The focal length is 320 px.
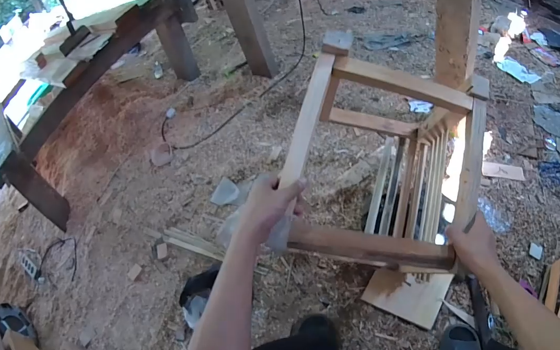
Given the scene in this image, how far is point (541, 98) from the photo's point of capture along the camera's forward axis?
1.016 m

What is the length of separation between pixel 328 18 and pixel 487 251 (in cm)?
172.5

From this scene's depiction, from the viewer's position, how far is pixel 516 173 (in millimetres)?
859

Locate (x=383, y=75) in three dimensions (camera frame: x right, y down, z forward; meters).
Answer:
(0.179, -0.185, 0.544)

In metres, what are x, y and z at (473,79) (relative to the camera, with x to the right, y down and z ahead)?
(0.351, -0.195, 0.510)

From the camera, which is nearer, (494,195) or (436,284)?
(436,284)

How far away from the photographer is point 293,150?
1.684 ft

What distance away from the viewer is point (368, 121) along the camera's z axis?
2.768ft

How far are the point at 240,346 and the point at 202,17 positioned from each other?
2521 mm

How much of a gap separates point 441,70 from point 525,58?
893 mm

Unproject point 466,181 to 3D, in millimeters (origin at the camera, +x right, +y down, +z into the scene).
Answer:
(310, 5, 477)

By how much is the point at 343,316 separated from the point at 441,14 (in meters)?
0.822

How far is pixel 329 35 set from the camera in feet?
1.774

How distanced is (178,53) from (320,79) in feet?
3.725

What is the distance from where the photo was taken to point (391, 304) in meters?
0.724

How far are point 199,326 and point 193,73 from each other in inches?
54.45

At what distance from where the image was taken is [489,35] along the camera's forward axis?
1.364 meters

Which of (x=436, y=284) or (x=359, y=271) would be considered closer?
(x=436, y=284)

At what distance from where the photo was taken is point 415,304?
703 mm

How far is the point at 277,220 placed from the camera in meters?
0.446
